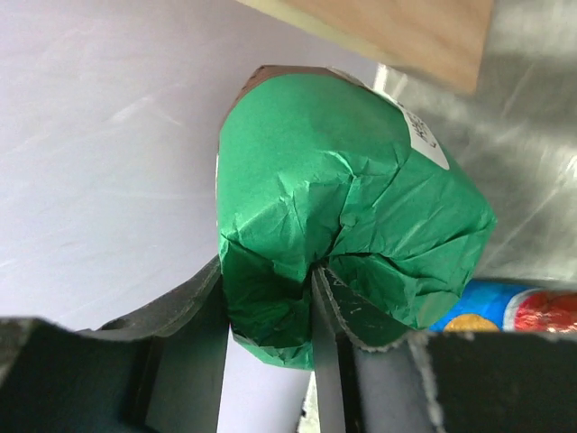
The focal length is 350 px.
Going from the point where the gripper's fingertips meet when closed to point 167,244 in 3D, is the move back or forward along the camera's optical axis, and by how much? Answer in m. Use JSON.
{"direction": "forward", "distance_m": 0.096}

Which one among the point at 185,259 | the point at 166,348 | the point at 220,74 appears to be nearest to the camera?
the point at 166,348

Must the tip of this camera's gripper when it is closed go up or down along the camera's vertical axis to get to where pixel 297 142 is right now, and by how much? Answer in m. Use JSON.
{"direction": "up", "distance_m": 0.044}

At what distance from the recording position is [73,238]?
20.7 centimetres

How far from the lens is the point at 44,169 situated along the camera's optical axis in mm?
189

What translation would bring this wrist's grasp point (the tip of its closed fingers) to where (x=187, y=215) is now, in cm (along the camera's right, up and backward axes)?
(-6.4, 2.0, -9.8)

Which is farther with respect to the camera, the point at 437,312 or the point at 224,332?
the point at 437,312

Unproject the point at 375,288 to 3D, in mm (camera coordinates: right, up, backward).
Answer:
(34, -27, -136)

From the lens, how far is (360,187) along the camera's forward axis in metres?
0.11

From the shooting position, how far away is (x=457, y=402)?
2.9 centimetres

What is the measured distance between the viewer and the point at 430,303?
0.476 feet

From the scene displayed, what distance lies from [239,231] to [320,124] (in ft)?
0.16

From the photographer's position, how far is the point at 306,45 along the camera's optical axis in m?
0.27

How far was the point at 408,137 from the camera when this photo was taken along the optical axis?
0.13 meters

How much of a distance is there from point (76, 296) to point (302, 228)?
177 mm

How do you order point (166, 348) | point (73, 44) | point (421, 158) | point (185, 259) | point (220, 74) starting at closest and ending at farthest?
1. point (166, 348)
2. point (421, 158)
3. point (73, 44)
4. point (220, 74)
5. point (185, 259)

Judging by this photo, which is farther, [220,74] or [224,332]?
[220,74]

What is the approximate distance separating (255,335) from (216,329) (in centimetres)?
2.5

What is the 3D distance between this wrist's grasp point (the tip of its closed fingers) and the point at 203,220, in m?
0.12

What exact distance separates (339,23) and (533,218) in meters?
0.15

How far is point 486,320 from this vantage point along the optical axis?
0.19 m

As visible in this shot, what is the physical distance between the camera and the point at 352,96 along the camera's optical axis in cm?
13.9

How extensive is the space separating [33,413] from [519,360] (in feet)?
0.16

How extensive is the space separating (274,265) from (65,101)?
152 millimetres

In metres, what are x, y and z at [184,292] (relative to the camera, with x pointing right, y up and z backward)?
(-0.029, -0.021, -0.099)

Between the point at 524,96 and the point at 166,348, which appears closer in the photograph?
the point at 166,348

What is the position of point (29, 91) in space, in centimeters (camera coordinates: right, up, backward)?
(-13.0, 6.4, -17.5)
